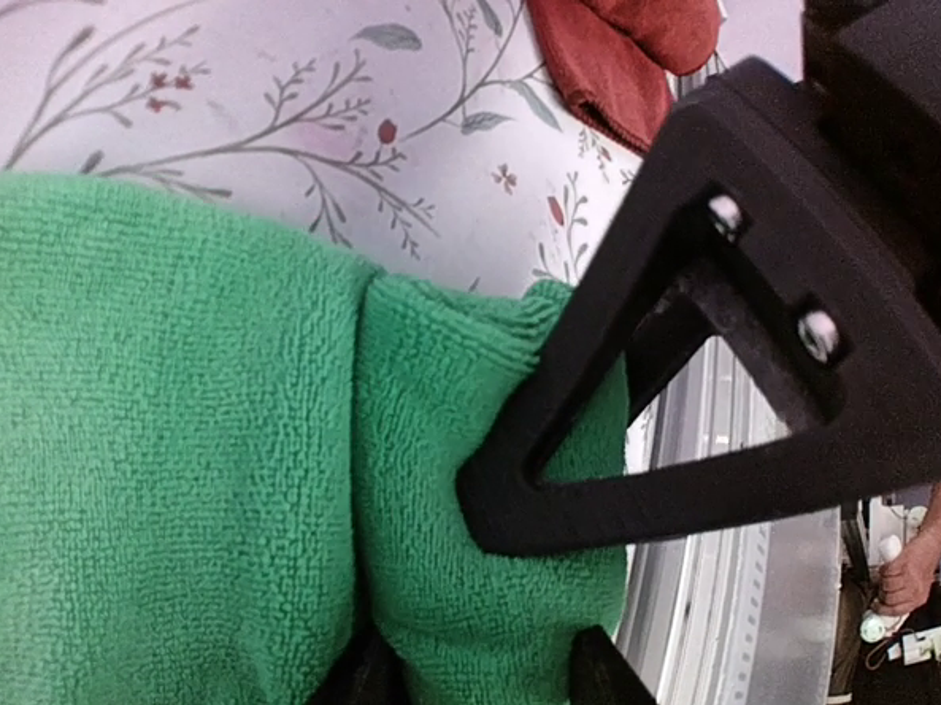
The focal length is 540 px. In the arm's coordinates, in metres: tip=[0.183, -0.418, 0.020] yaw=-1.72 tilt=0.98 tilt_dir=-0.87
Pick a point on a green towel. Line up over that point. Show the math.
Green towel: pixel (230, 416)
Where the gripper would land: (479, 647)
Offset right in the image ~ -0.048 m
Offset up in the image ~ 0.039 m
Image right, in the arm's axes = (cos(yaw), sin(yaw)) = (cos(-1.72), sin(-1.72)) = (-0.149, -0.989)
Image up, in the arm's axes = (-sin(yaw), cos(yaw)) = (0.989, -0.149)
Move = offset right * image right + offset up * image up = -0.048 * (-0.149, -0.989) + 0.039 * (0.989, -0.149) = (0.046, 0.042) m
Goal = tip + move = (0.183, -0.418) + (0.046, 0.042) = (0.229, -0.376) m
Length of the move = sqrt(0.046**2 + 0.042**2) = 0.062 m
Lined up before moving (within 0.02 m)? 0.062 >= 0.02, so no
